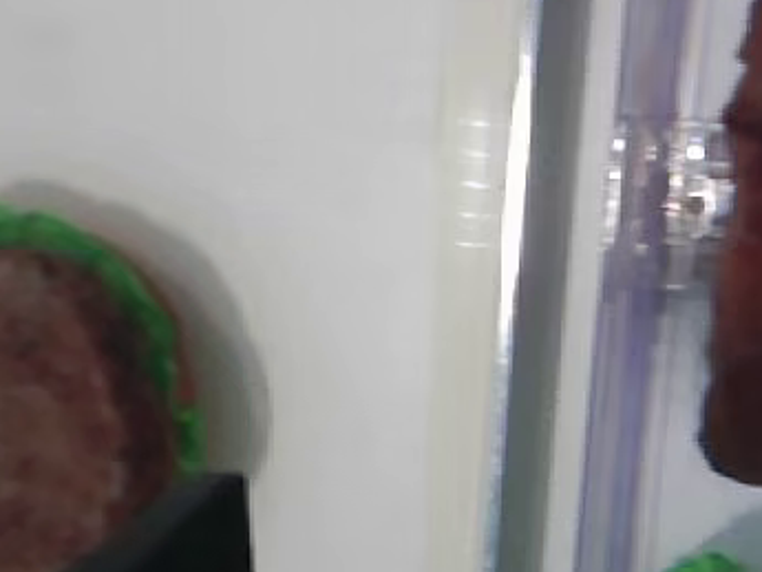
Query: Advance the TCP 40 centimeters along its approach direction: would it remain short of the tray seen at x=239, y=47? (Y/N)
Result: N
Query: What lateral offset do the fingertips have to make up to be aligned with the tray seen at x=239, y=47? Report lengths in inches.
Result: 2.7 inches to the left, roughly.
